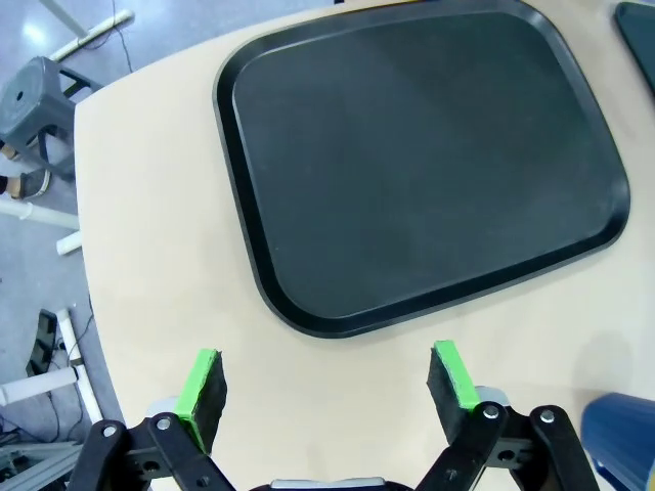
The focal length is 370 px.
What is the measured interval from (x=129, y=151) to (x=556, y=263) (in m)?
0.382

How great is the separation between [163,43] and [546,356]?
1637 mm

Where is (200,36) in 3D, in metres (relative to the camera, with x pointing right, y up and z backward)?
(-0.510, 0.867, -1.260)

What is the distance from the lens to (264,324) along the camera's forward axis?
11.05 inches

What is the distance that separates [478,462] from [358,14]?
34.3 centimetres

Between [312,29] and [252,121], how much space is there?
0.341 feet

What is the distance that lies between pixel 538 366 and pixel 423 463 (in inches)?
4.94

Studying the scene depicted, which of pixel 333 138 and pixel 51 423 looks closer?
pixel 333 138

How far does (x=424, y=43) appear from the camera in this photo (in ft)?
0.952

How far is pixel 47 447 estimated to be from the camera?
104.4 centimetres

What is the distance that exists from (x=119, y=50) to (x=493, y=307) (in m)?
1.739

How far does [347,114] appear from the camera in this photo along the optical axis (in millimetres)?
288

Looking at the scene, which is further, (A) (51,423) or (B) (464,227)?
(A) (51,423)

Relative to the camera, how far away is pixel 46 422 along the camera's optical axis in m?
1.138

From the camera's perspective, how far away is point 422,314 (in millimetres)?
261

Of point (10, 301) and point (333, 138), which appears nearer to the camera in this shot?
point (333, 138)

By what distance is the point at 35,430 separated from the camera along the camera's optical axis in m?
1.139

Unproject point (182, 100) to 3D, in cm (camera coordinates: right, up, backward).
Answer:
(-13.1, 13.7, -30.2)

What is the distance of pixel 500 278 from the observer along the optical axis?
0.870 ft

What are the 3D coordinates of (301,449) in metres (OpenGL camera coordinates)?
(-0.020, -0.160, -0.270)

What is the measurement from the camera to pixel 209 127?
0.977 ft
